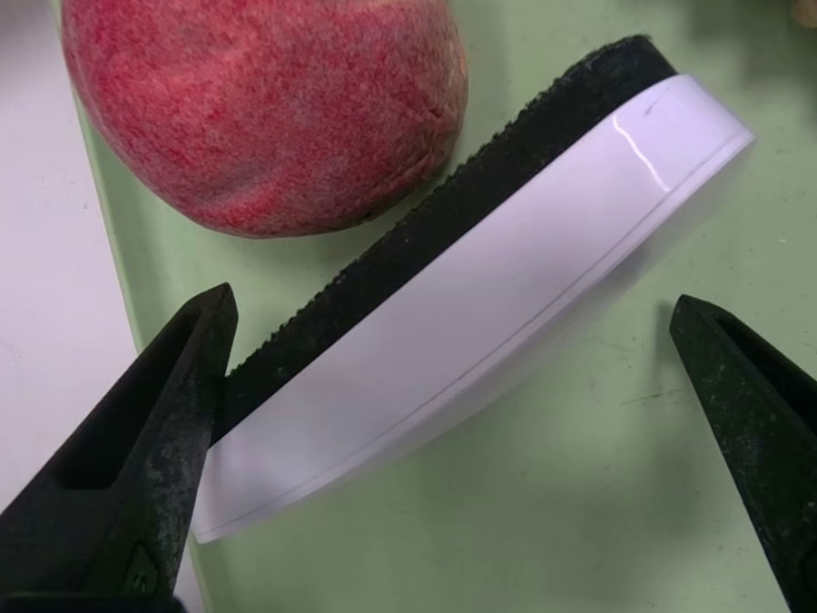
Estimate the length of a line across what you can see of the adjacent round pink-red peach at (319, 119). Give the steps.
Real size ≈ 6.4 cm
Endpoints: (91, 119), (462, 119)
Size in the image = 462 − 91 = 371 px
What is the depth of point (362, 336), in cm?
9.6
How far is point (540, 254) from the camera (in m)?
0.08
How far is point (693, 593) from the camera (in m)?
0.15
